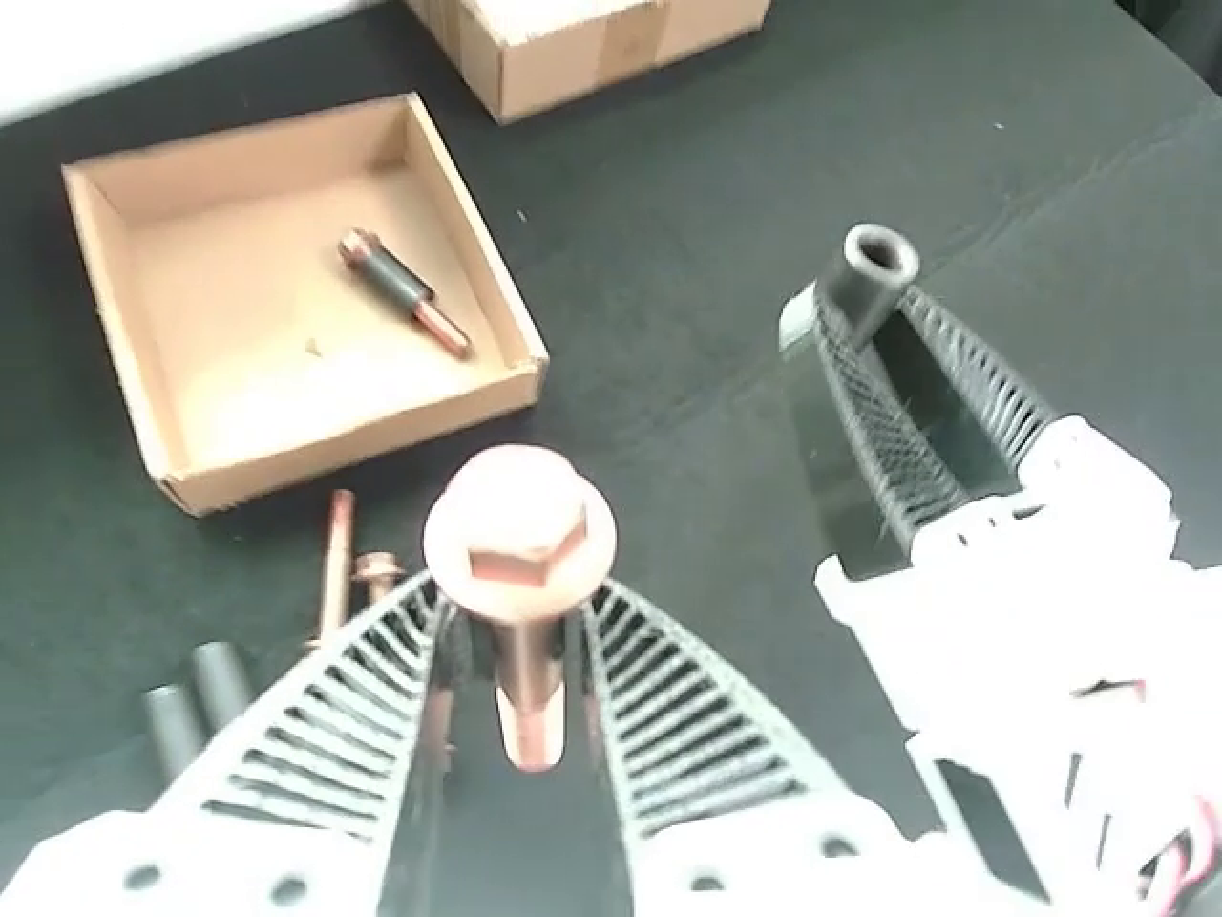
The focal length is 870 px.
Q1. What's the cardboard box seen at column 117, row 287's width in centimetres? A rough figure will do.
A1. Somewhere near 17 centimeters.

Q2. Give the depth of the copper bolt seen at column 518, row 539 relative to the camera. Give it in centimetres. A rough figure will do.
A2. Roughly 10 centimeters.

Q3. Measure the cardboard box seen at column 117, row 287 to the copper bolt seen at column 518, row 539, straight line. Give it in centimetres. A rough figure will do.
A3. roughly 34 centimeters

